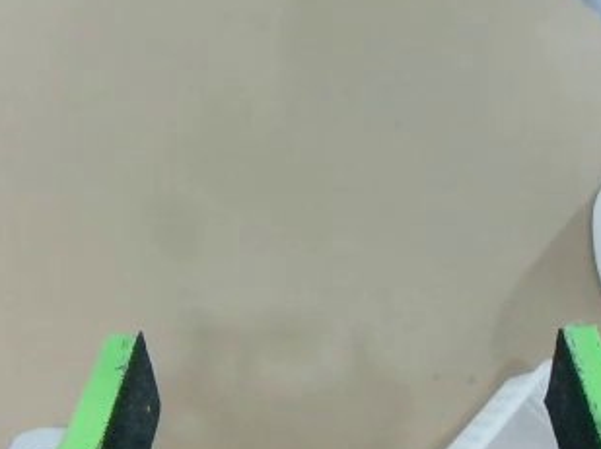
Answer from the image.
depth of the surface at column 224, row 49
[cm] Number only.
50.9
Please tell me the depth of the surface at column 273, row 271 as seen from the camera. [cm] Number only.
48.2
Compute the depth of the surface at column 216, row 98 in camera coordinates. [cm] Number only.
50.2
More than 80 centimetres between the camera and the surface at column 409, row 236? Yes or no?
no
